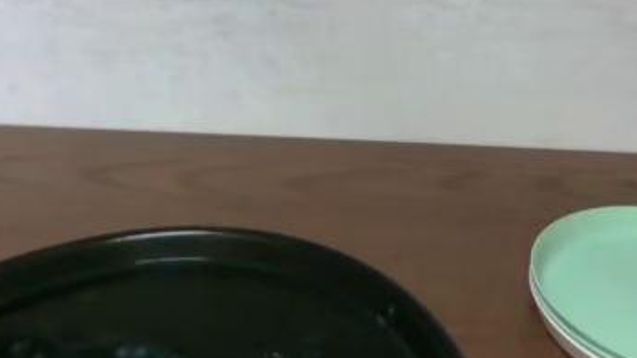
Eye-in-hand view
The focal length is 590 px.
Input: Work out how far the point at (x=610, y=357) is from the camera's viewpoint. Tell me briefly.
Output: Roughly 12 inches from the viewpoint.
Input: The point at (x=594, y=353) nearer to the lens than the point at (x=406, y=103)?
Output: yes
Input: what depth is the point at (x=302, y=79) at
Answer in a sentence.
Output: I'd say 24 inches.
Input: Can you tell me which is farther away, the point at (x=146, y=280) or the point at (x=148, y=152)? Tell me briefly.
Output: The point at (x=148, y=152), by depth.
Input: Camera-to-point at (x=468, y=229) range? Answer in a sentence.
Output: The depth is 18 inches.
Input: Between the point at (x=406, y=103) and the point at (x=146, y=280), what's the distance? Tell me briefly.
Output: Close to 12 inches.
